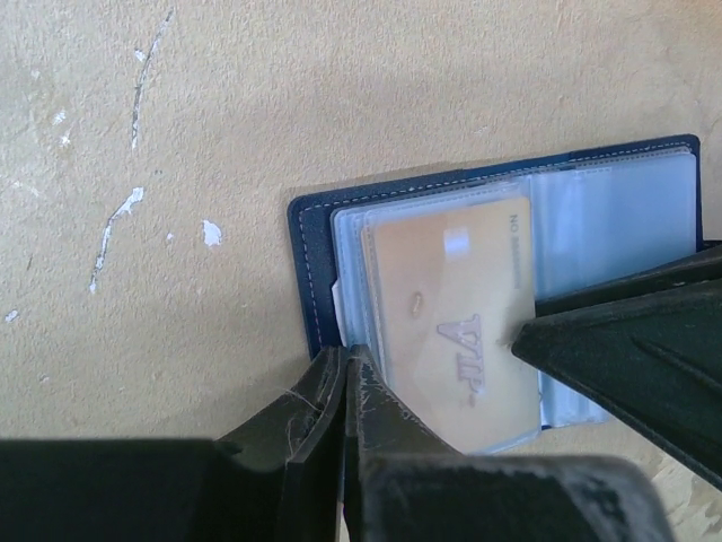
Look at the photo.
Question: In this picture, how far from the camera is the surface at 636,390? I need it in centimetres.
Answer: Its depth is about 14 centimetres.

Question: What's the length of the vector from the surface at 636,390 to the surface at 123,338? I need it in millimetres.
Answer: About 149 millimetres apart.

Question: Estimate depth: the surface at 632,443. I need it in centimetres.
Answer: I'd estimate 21 centimetres.

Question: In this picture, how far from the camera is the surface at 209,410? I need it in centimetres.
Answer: It's roughly 15 centimetres from the lens.

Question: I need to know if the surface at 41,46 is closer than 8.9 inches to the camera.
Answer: Yes

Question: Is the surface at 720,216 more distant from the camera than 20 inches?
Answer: No

